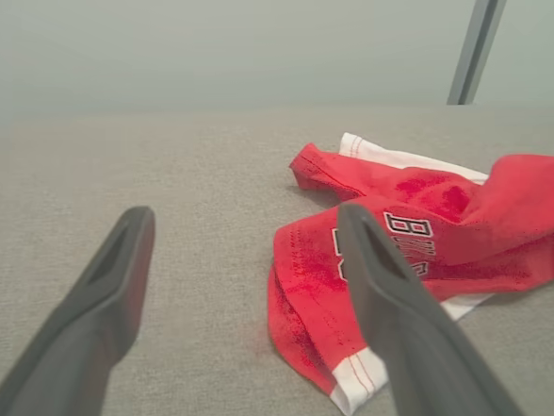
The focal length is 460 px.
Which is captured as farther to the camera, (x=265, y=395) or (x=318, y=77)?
(x=318, y=77)

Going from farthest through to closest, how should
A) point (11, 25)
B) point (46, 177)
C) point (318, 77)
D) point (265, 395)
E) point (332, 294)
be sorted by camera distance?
point (318, 77) > point (11, 25) > point (46, 177) > point (332, 294) > point (265, 395)

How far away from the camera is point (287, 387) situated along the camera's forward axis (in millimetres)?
244

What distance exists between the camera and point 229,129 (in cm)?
47.9

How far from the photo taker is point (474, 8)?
85.8 cm

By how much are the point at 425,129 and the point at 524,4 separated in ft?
1.851

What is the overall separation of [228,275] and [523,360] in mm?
179

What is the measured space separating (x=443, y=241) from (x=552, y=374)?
97 mm

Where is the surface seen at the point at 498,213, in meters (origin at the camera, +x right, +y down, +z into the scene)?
(0.125, 0.003, 0.268)

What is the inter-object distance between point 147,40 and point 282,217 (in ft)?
1.803

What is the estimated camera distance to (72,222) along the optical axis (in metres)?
0.326

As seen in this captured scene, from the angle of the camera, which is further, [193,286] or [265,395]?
[193,286]

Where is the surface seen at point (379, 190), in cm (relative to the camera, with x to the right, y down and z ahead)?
(7.3, -1.3, 33.9)

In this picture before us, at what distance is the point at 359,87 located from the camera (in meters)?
0.897

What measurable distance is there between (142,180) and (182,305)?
0.465ft

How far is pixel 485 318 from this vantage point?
0.292 meters

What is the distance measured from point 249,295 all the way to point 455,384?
0.225m

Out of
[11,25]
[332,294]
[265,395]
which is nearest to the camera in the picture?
[265,395]

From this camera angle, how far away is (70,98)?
78.8 cm

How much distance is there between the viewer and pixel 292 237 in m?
0.293

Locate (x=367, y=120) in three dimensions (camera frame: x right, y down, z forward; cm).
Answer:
(10.1, -9.8, 52.3)

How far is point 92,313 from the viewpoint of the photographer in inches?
2.90

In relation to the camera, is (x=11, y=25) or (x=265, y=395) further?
(x=11, y=25)
